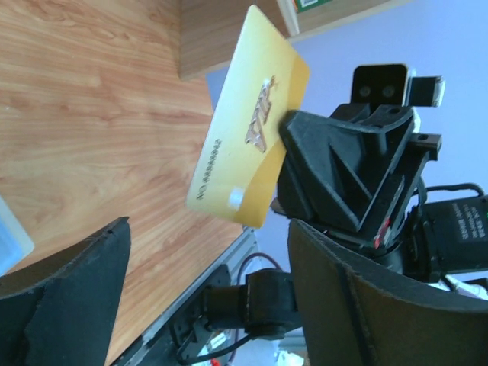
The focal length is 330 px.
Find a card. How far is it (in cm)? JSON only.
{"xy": [247, 145], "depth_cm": 14.1}
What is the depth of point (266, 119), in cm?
14.6
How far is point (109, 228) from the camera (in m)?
0.126
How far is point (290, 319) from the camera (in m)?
0.415
